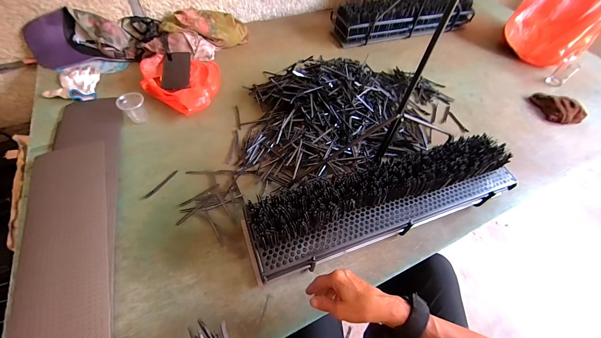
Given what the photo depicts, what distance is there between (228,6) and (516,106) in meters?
1.057

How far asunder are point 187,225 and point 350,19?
2.780 feet

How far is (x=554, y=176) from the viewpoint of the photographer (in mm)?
692

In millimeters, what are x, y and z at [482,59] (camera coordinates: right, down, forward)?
(629, -379, 891)

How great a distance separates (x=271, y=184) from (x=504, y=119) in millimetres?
719

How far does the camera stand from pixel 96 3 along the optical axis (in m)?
0.824

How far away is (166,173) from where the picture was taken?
0.633 meters

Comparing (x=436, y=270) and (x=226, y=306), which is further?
(x=436, y=270)

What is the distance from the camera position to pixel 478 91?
841mm

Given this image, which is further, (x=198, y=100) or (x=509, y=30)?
(x=509, y=30)

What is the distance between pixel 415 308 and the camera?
0.335 metres

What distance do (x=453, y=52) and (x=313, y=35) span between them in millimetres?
504

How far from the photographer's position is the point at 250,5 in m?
1.012

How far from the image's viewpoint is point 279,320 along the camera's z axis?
0.461 m

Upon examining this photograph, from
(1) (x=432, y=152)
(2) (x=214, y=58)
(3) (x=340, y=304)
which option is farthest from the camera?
(2) (x=214, y=58)

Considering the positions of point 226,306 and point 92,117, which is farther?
point 92,117

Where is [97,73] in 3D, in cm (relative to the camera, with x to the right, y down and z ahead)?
(-63.9, -30.2, 81.1)

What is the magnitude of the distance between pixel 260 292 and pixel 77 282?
324 mm

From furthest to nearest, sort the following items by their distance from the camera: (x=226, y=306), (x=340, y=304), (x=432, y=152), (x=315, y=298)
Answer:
(x=432, y=152) > (x=226, y=306) > (x=315, y=298) > (x=340, y=304)

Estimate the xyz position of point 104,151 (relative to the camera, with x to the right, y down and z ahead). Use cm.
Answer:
(-48.8, -4.3, 64.0)

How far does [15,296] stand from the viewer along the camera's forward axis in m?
0.443

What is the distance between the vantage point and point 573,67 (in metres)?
0.817

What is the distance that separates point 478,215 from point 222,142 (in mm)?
657
